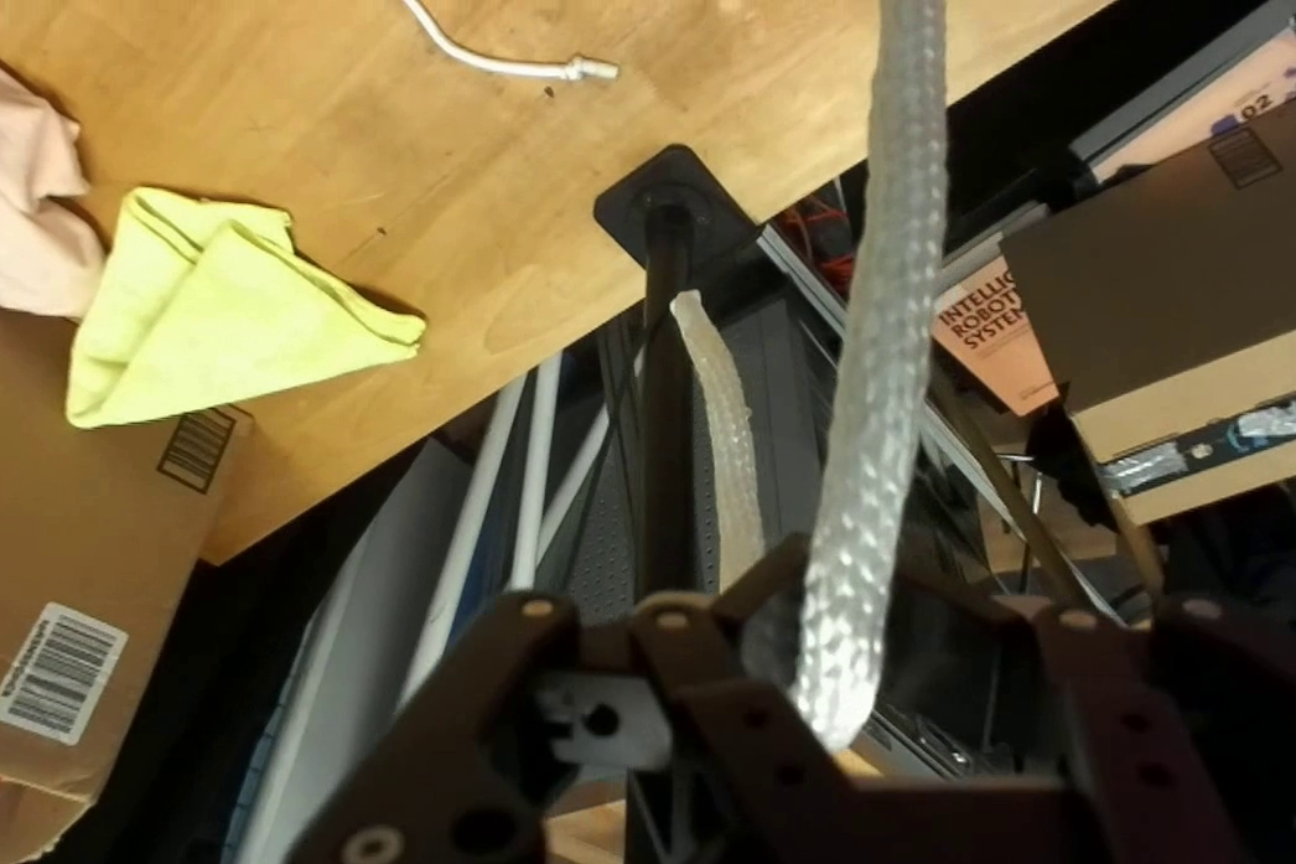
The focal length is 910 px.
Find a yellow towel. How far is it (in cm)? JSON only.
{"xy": [222, 324], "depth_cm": 60.7}
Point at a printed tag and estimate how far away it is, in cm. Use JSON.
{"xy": [45, 698], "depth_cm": 54.2}
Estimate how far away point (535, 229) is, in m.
0.601
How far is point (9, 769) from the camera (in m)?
0.512
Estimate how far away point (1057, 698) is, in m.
0.100
